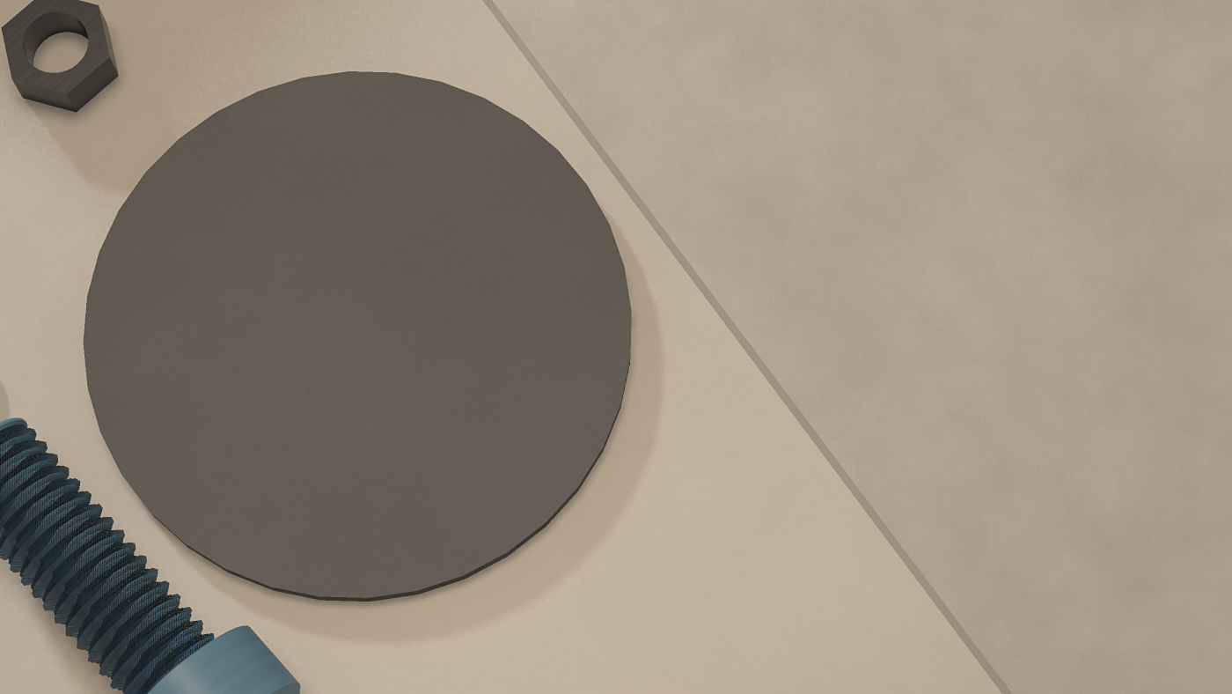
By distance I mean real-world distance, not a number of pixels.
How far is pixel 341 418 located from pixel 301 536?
24 mm

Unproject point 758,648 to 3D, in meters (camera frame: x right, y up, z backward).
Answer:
(0.026, -0.056, -0.473)

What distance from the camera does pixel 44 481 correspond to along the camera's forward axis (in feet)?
1.503

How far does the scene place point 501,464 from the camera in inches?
18.82

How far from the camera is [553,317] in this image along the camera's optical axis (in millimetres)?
486

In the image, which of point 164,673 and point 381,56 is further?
point 381,56

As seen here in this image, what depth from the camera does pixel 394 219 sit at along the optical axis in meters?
0.491

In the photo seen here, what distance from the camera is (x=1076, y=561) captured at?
1110 mm

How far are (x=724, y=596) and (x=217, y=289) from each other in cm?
11.3

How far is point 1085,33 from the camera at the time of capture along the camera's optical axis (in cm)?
117.7

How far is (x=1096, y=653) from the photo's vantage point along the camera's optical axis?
1.099 metres

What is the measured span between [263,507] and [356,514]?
1.8cm

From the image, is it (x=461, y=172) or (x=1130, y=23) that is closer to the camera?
(x=461, y=172)

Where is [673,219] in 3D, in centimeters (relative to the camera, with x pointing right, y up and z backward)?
(2.6, 5.8, -115.0)

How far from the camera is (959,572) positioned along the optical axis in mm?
1108

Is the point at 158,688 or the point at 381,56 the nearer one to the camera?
the point at 158,688

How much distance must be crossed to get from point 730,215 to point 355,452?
0.684 metres
